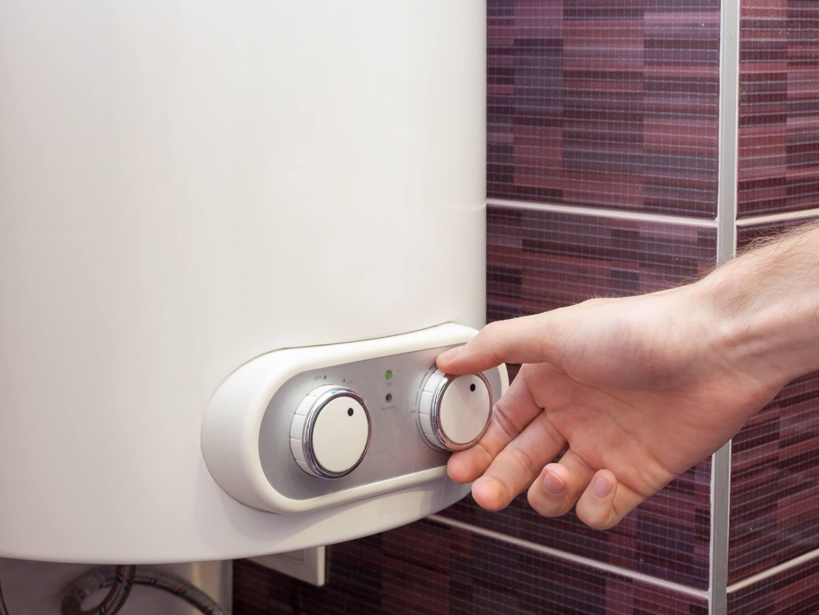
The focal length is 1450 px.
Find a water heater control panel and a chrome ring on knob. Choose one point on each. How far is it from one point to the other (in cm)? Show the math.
Water heater control panel: pixel (345, 419), depth ≈ 87.5 cm
Chrome ring on knob: pixel (311, 428), depth ≈ 86.1 cm
Gap in the image plane ≈ 2.1 cm
Depth gap = 87.5 - 86.1 = 1.4 cm
Straight-line distance = √(gap in the image plane² + depth gap²) = √(2.1² + 1.4²) = 2.5 cm
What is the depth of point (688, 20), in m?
1.01
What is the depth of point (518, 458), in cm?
100.3
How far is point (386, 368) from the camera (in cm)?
90.5
